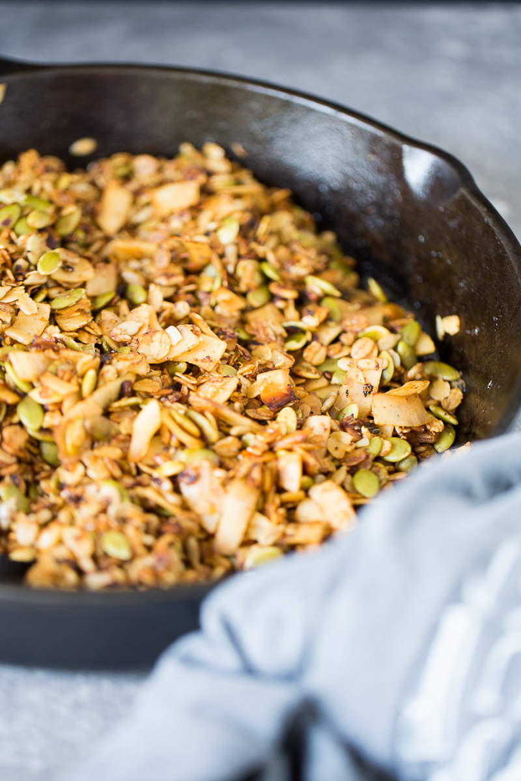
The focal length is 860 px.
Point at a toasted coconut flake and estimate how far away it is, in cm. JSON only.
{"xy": [235, 515], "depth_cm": 27.8}
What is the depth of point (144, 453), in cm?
29.6
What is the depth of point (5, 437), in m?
0.293
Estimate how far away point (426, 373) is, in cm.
36.0
